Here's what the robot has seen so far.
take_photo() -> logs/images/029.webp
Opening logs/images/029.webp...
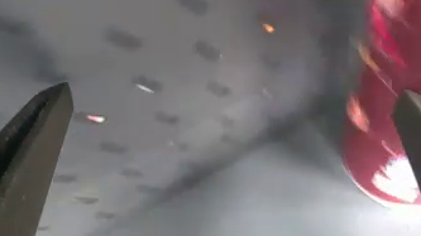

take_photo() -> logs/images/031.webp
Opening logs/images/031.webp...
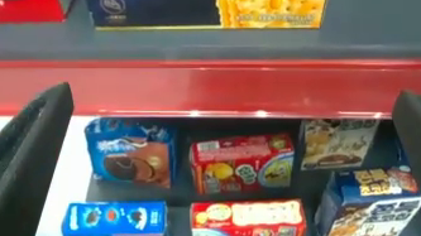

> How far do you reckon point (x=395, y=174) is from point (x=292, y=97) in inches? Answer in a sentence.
It's about 11.2 inches.
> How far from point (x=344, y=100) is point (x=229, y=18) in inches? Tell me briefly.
Straight line: 3.8 inches.
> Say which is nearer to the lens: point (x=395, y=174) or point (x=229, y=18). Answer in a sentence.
That's point (x=229, y=18).
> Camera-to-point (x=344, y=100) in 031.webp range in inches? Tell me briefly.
Roughly 11.4 inches from the viewpoint.
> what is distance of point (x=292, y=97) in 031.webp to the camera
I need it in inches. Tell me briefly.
Estimated at 11.4 inches.
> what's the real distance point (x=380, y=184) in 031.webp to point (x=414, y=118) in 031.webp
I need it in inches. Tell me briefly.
Estimated: 16.5 inches.
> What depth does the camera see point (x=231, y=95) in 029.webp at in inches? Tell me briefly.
7.6 inches.
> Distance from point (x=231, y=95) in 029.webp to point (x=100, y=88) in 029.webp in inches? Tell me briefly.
Somewhere around 2.6 inches.
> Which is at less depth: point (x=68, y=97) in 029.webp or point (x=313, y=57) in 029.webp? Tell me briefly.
point (x=68, y=97) in 029.webp
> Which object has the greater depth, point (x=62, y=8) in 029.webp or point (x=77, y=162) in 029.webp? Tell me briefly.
Probably point (x=77, y=162) in 029.webp.
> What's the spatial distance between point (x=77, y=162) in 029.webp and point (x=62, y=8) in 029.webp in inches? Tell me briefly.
Estimated: 3.0 inches.
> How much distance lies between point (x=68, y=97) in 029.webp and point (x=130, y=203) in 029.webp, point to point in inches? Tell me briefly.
Estimated: 4.1 inches.
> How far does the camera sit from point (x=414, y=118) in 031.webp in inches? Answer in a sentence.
Its depth is about 4.5 inches.
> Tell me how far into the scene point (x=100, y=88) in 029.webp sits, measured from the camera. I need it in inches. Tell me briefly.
Close to 5.9 inches.
